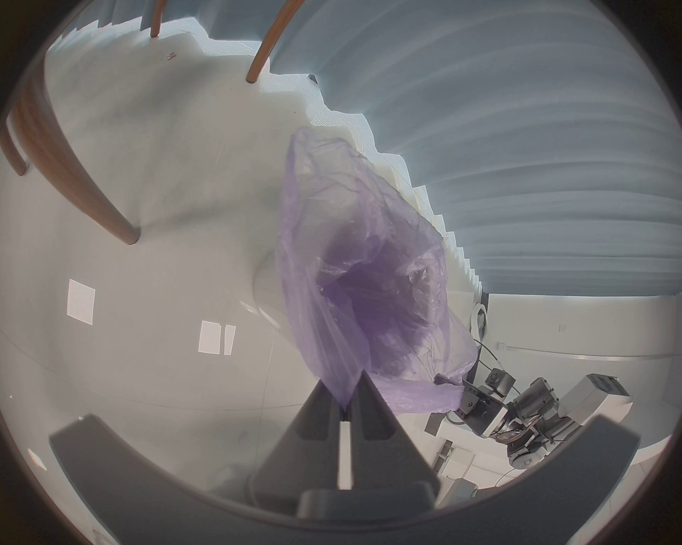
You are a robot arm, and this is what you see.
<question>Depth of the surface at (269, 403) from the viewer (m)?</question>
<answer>0.33</answer>
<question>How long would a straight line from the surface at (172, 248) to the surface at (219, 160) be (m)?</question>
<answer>0.18</answer>
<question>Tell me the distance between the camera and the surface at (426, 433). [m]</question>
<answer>0.95</answer>
